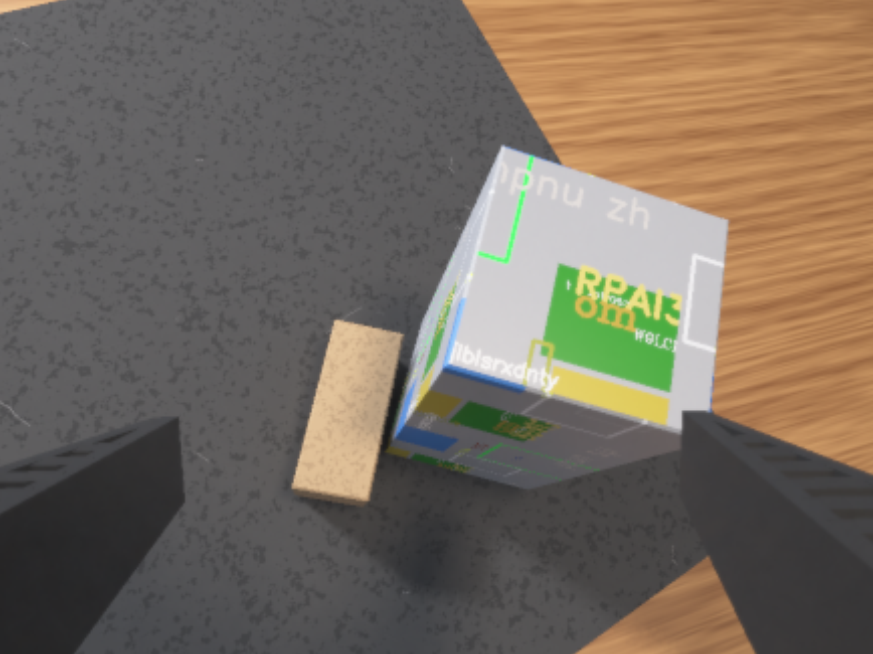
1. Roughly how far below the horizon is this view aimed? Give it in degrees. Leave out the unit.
71
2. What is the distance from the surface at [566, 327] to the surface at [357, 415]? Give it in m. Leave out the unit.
0.12
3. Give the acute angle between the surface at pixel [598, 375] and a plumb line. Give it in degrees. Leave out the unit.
90
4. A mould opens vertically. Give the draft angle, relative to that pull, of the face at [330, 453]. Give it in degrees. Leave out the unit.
90
